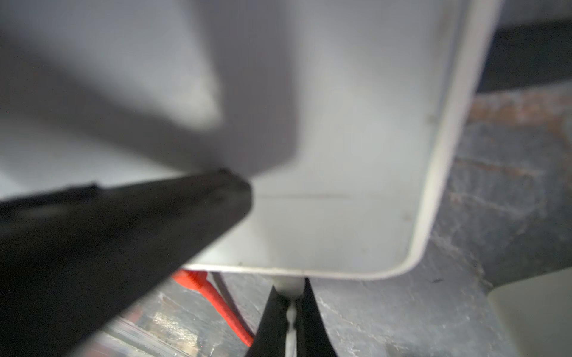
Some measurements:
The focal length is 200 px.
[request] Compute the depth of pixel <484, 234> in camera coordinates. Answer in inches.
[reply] 2.5 inches
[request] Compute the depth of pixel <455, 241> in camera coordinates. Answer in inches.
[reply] 2.6 inches
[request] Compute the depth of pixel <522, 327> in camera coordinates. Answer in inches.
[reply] 2.7 inches
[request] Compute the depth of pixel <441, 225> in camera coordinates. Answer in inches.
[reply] 2.5 inches
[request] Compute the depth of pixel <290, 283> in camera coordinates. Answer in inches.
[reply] 2.9 inches
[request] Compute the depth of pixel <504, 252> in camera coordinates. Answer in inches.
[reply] 2.6 inches
